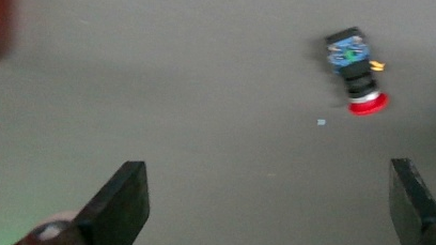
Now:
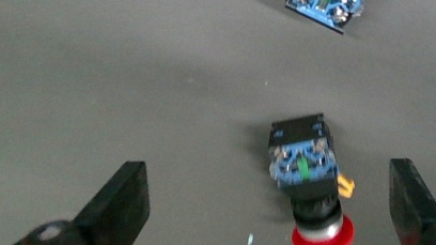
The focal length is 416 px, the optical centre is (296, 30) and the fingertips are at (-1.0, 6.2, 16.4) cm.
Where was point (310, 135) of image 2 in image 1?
[351, 36]
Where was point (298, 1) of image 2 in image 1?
out of view
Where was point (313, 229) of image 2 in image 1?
[360, 96]
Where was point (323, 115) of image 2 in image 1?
[357, 26]
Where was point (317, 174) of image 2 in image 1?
[359, 58]
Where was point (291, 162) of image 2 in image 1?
[341, 53]
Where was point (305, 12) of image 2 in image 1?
out of view
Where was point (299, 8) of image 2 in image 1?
out of view
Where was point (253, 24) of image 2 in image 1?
out of view
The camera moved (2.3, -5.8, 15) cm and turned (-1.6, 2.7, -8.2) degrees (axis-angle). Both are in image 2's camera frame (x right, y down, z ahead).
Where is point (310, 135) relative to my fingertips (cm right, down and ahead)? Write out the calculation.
Same point in image 1: (351, 36)
Lens distortion: small
With the camera's turn undone = (351, 36) rotated by (1.6, -2.7, 8.2) degrees = (331, 31)
Disparity in y = 31 - 135 = -104 px
Pixels from centre = 31 - 30 = 1 px
Depth = (focal length * move down - pixels from centre * move ahead) / disparity = (416 * (-5.8) - 1 * 15) / (-104) = (-2412.8 - 15) / (-104) = -2427.8 / (-104) = 23.3 cm
Right of the camera = (x - centre x) * depth / focal length = (310 - 296) * 23.3 / 416 = 0.8 cm
Down from the camera = (y - centre y) * depth / focal length = (135 - 30) * 23.3 / 416 = 5.9 cm
Offset = (right, down, depth) - fingertips = (0.8, 5.9, 23.3) - (-1.0, 6.2, 16.4) = (1.8, -0.3, 6.9) cm
Between the fingers? no
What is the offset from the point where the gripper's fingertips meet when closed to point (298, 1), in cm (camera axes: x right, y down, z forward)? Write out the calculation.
Same point in image 1: out of view, so can't triangulate
Depth by eye ≈ 20.3 cm
Right of the camera = (x - centre x) * depth / focal length = (298 - 296) * 20.3 / 416 = 0.1 cm
Down from the camera = (y - centre y) * depth / focal length = (1 - 30) * 20.3 / 416 = -1.4 cm
Offset = (right, down, depth) - fingertips = (0.1, -1.4, 20.3) - (-1.0, 6.2, 16.4) = (1.1, -7.6, 3.9) cm
Between the fingers? no
